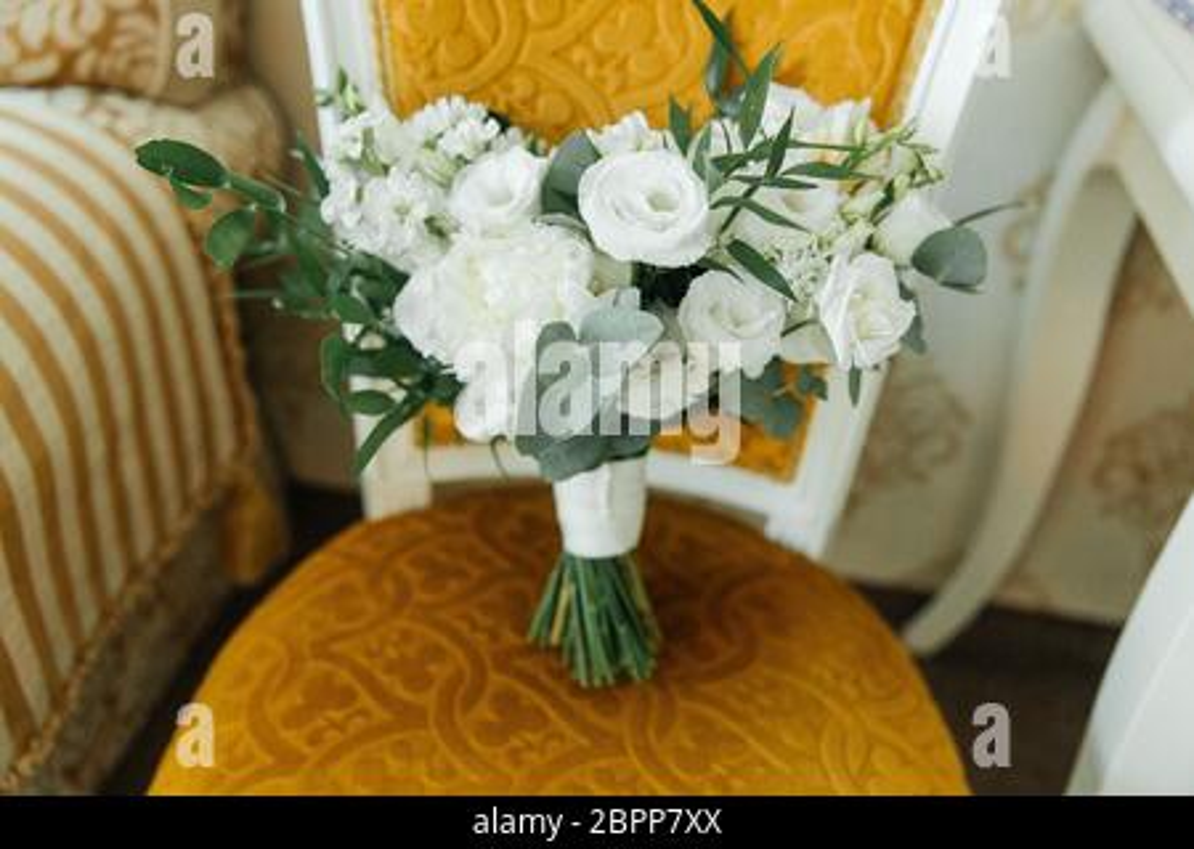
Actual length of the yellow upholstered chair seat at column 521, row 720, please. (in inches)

19.9

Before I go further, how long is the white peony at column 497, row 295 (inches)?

4.6

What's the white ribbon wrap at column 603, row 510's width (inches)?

2.4

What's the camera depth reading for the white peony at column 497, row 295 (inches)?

37.6

